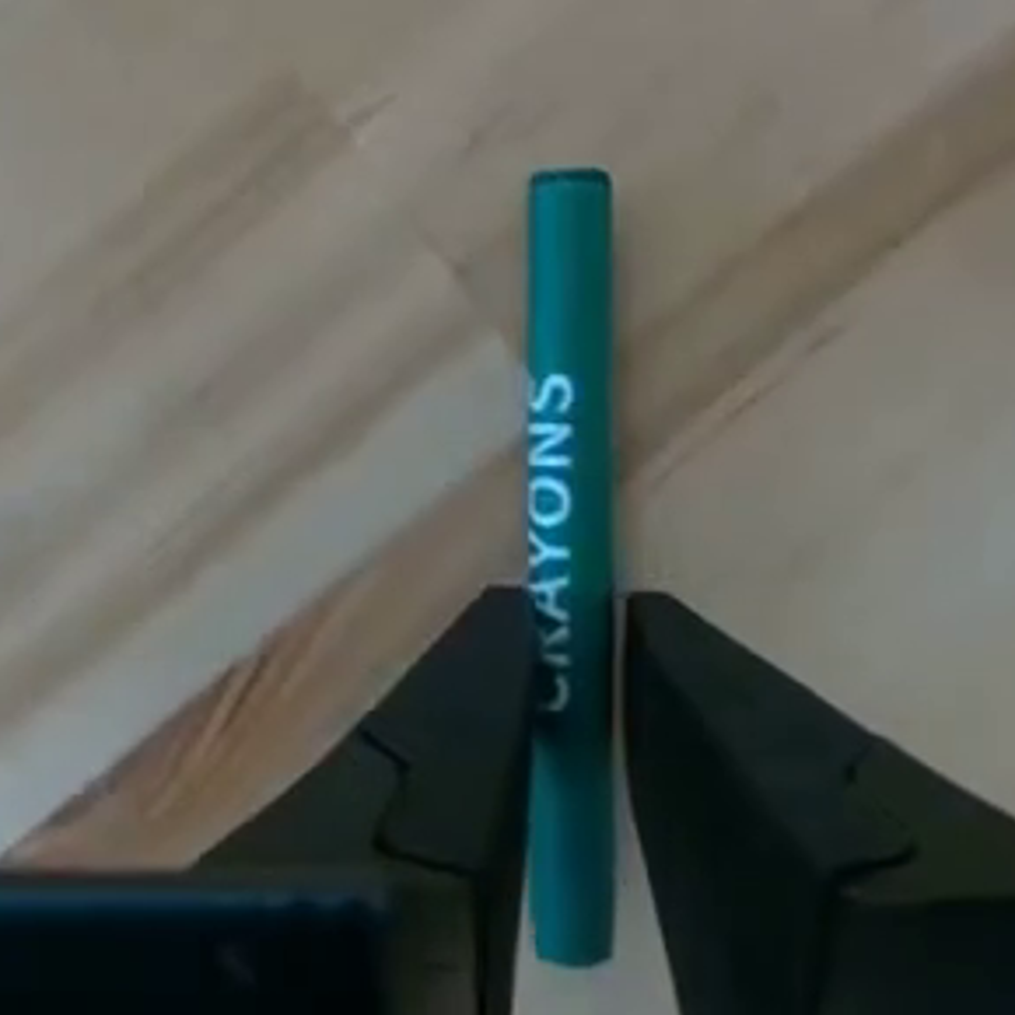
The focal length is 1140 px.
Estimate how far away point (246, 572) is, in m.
0.107
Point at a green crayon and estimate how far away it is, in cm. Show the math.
Location: (565, 446)
Edge pixels: (570, 169), (570, 967)
Size in pixels = 967 − 169 = 798 px
Physical size ≈ 7.5 cm
Distance = focal length × physical size ÷ size in pixels = 1140 × 7.5 ÷ 798 = 10.7 cm
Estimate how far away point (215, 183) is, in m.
0.105
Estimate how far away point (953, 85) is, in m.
0.114
